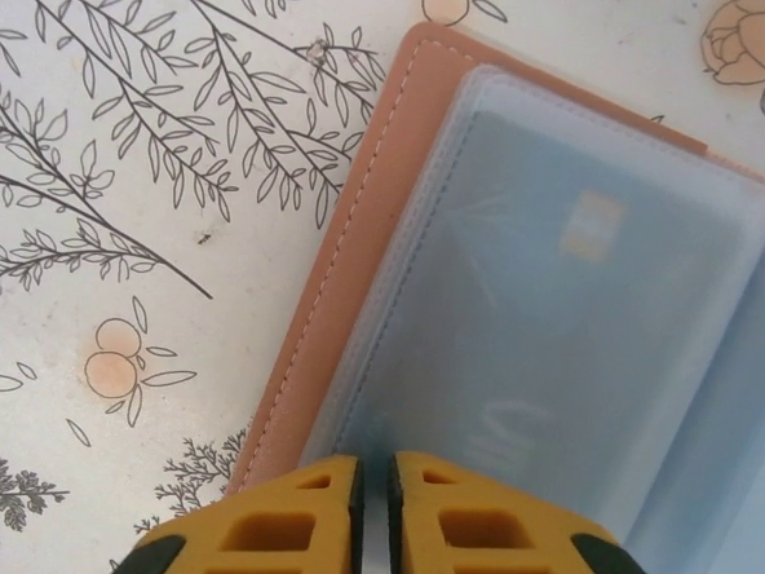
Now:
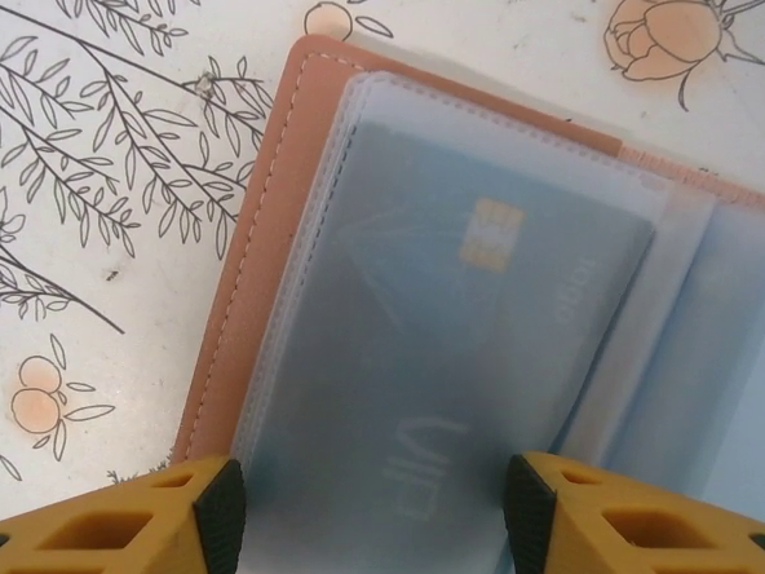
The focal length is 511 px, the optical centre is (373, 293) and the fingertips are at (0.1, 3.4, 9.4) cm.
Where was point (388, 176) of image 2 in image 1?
[500, 161]
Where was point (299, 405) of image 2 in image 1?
[395, 379]
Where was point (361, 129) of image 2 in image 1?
[479, 117]
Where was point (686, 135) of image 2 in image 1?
[763, 138]
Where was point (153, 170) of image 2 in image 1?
[256, 133]
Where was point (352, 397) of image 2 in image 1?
[447, 371]
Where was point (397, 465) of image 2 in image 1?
[478, 445]
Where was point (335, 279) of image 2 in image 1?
[441, 259]
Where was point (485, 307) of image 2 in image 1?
[579, 294]
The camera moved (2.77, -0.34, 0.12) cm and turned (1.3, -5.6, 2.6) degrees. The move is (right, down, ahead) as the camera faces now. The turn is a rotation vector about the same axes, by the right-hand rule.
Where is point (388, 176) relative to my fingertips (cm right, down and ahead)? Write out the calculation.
Same point in image 1: (500, 161)
Lens distortion: small
Corrected for the turn = (500, 161) rotated by (-1.3, 5.6, -2.6) degrees = (548, 163)
Disparity in x = 548 - 388 = 160 px
Pixels from centre = 548 - 373 = 175 px
Depth = (focal length * move right - pixels from centre * move ahead) / disparity = (511 * 2.77 - 175 * 0.12) / 160 = (1415.47 - 21) / 160 = 1394.47 / 160 = 8.7 cm
Right of the camera = (x - centre x) * depth / focal length = (388 - 373) * 8.7 / 511 = 0.3 cm
Down from the camera = (y - centre y) * depth / focal length = (176 - 293) * 8.7 / 511 = -2.0 cm
From the fingertips = (right, down, depth) - fingertips = (0.3, -2.0, 8.7) - (0.1, 3.4, 9.4) = (0.2, -5.4, -0.7) cm
If I closed now, would that point be between the fingertips? no
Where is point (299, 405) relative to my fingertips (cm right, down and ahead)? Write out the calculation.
Same point in image 1: (395, 379)
Lens distortion: small
Corrected for the turn = (395, 379) rotated by (-1.3, 5.6, -2.6) degrees = (450, 390)
Disparity in x = 450 - 299 = 151 px
Pixels from centre = 450 - 373 = 77 px
Depth = (focal length * move right - pixels from centre * move ahead) / disparity = (511 * 2.77 - 77 * 0.12) / 151 = (1415.47 - 9.24) / 151 = 1406.23 / 151 = 9.3 cm
Right of the camera = (x - centre x) * depth / focal length = (299 - 373) * 9.3 / 511 = -1.3 cm
Down from the camera = (y - centre y) * depth / focal length = (405 - 293) * 9.3 / 511 = 2.0 cm
From the fingertips = (right, down, depth) - fingertips = (-1.3, 2.0, 9.3) - (0.1, 3.4, 9.4) = (-1.4, -1.4, -0.1) cm
If I closed now, would that point be between the fingertips? maybe
